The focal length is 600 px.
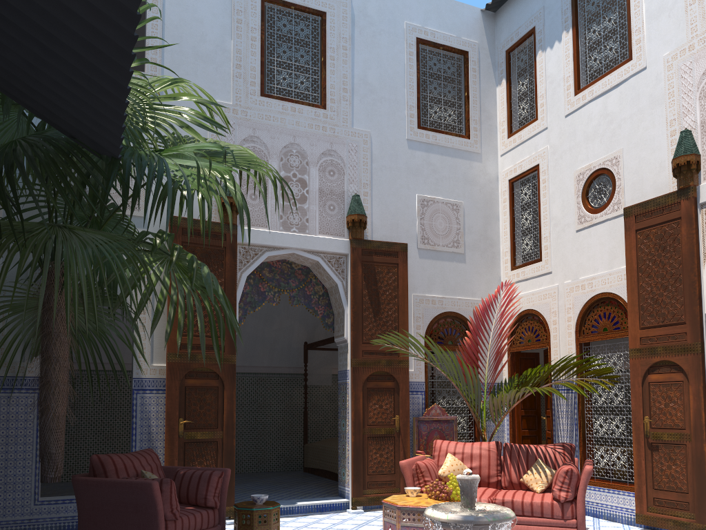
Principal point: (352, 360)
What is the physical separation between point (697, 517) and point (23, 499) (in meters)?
4.88

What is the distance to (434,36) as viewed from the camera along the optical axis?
20.7ft

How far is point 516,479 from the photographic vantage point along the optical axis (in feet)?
14.9

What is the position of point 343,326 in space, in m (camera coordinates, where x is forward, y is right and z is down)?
(5.69, -0.09, -0.32)

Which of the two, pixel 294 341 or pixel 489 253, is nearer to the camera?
pixel 489 253

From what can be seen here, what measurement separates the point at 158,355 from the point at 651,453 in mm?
3949

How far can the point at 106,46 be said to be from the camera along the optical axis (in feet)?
6.66

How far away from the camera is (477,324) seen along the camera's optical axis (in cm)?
532

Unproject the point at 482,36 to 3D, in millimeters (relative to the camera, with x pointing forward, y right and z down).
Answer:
(6566, 1405, -3522)

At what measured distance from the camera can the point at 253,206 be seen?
17.6ft

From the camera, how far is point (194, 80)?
5.25 meters

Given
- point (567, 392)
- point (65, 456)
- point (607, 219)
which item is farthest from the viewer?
point (65, 456)

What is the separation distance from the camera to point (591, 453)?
17.2ft

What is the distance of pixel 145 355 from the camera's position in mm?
4920

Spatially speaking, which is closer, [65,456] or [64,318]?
[64,318]

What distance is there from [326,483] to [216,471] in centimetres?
303

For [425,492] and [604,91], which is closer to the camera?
[425,492]

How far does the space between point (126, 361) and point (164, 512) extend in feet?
14.6

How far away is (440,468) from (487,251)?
2774 mm

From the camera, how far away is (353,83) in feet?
19.3

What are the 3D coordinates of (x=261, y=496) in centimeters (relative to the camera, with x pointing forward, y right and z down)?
(391, -59, 88)

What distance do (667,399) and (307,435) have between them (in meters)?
4.69

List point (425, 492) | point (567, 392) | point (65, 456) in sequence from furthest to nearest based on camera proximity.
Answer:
point (65, 456) → point (567, 392) → point (425, 492)
